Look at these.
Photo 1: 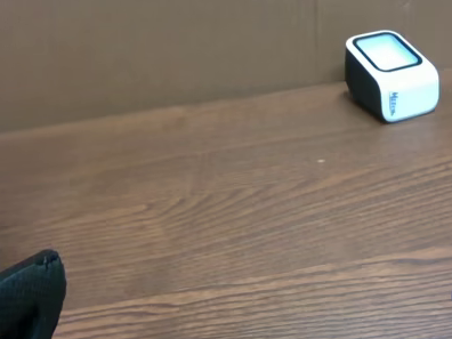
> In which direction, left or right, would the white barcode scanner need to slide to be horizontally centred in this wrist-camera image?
Left.
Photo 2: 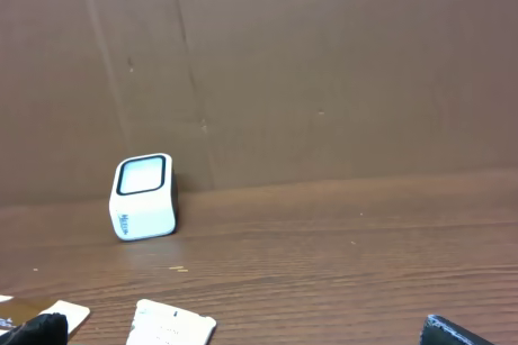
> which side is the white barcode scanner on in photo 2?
Left.
